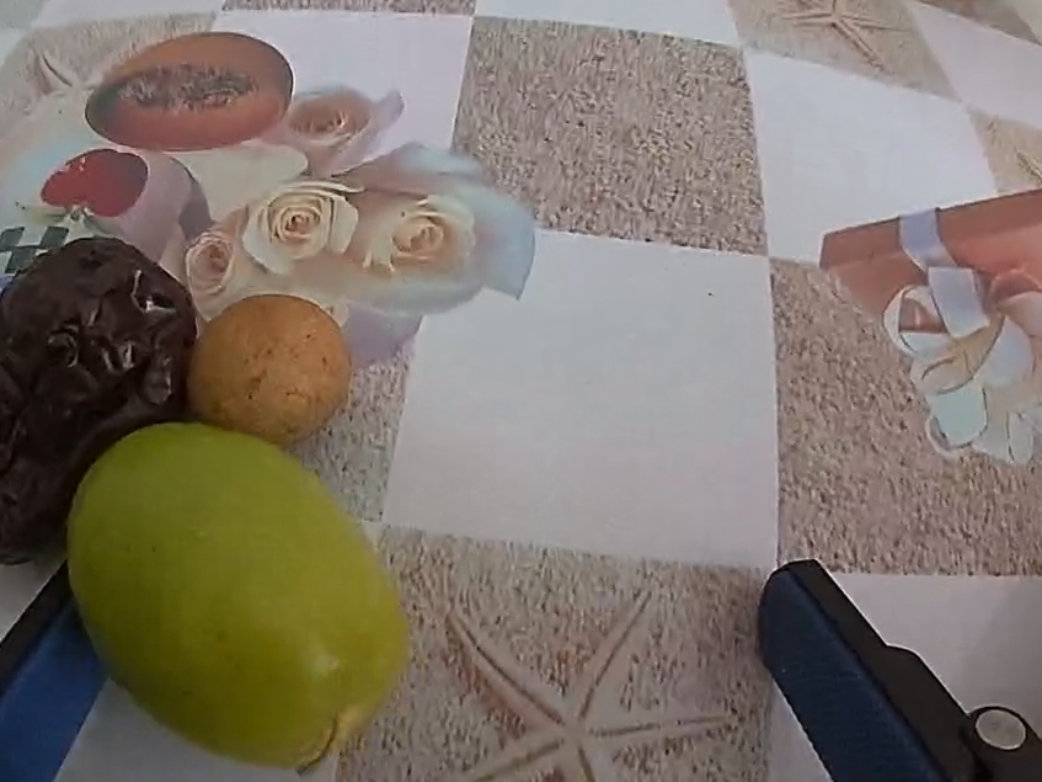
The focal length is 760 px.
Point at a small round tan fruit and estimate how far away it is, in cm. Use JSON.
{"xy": [270, 366], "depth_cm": 10.9}
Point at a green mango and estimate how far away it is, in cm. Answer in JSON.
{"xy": [229, 594], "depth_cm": 8.0}
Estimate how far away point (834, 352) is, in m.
0.130
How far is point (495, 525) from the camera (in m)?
0.118
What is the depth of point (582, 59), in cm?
16.7
